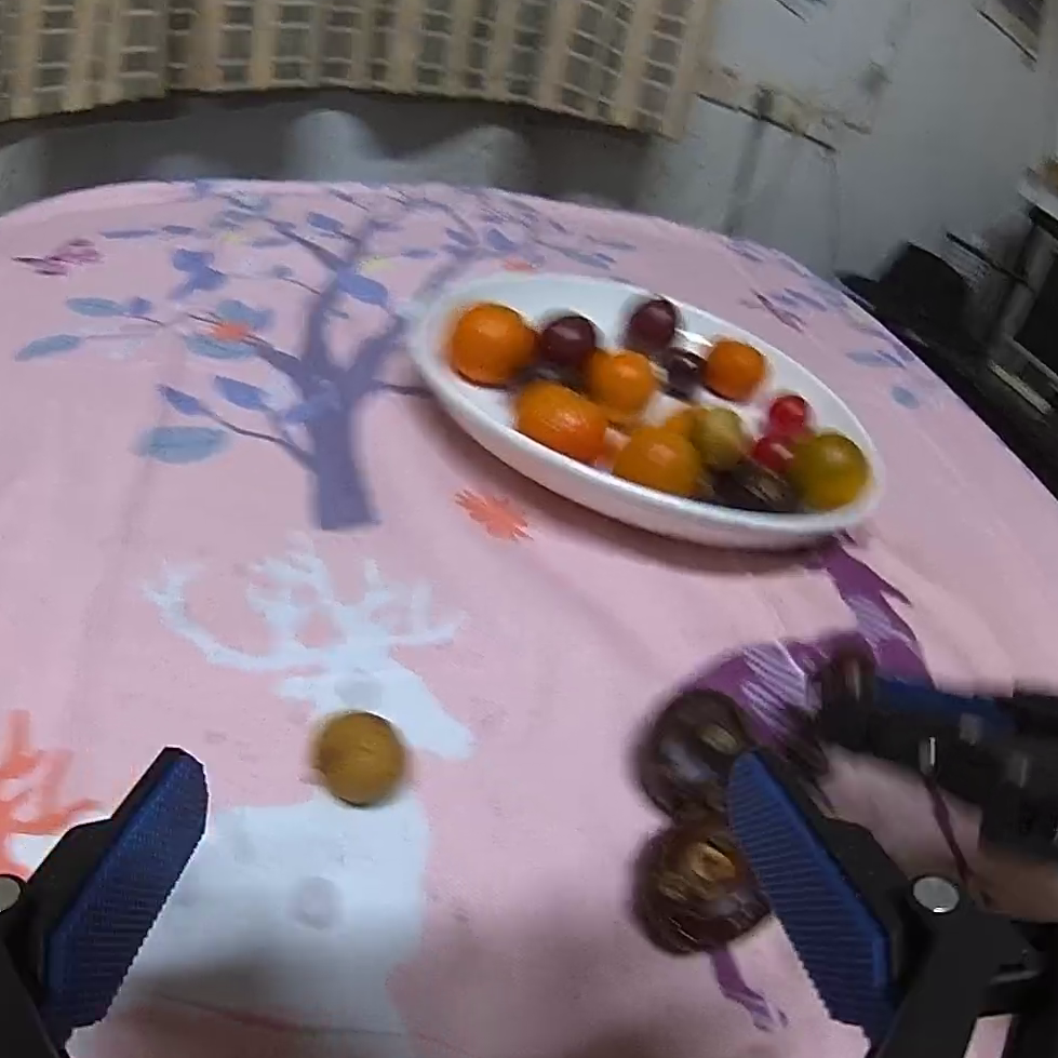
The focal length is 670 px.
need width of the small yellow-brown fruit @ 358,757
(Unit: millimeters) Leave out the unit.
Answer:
26
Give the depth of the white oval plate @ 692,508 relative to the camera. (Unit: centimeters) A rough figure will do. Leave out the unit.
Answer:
23
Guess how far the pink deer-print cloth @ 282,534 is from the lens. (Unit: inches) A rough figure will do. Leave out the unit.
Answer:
9
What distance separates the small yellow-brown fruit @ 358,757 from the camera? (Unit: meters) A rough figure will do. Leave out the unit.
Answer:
0.16
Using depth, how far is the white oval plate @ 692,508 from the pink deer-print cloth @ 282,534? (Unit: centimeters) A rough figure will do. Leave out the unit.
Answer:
15
